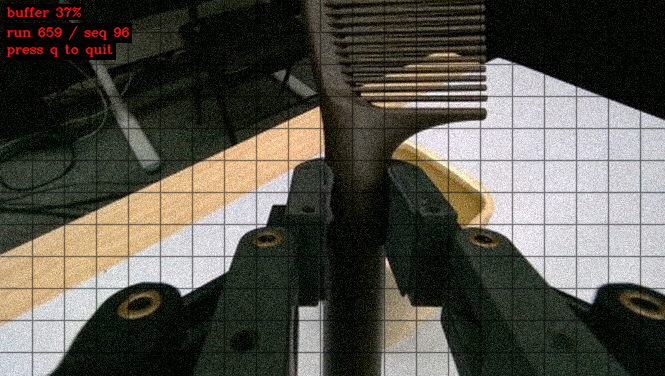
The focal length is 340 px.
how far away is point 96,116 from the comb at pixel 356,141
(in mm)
approximately 1845 mm
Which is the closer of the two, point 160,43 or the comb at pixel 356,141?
the comb at pixel 356,141
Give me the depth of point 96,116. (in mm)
approximately 1550 mm
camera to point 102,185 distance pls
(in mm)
approximately 1265 mm
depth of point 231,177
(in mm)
approximately 384 mm
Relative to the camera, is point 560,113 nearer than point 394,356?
no
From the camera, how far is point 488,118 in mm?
approximately 423 mm
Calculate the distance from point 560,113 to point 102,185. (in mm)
approximately 1425 mm
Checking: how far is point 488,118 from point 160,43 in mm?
approximately 1445 mm
